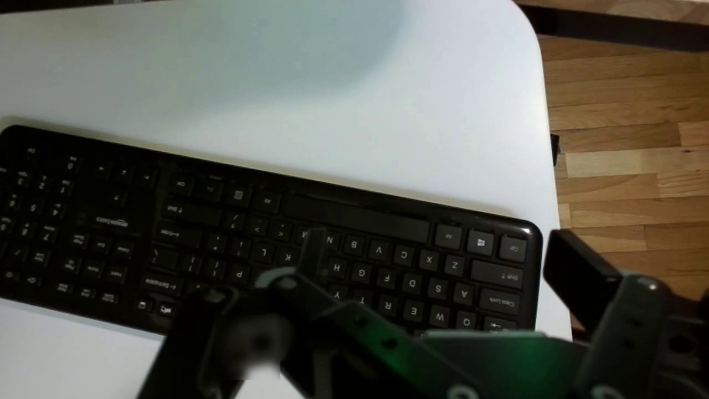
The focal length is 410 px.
The surface at (79, 262) appears at a camera distance of 31.6 cm.
The camera is separated from the keyboard at pixel (354, 214) by 31.0 cm.
The surface at (459, 141) has a depth from the camera of 32.8 cm.
Of the surface at (8, 36) and the surface at (416, 266), the camera is farther from the surface at (8, 36).
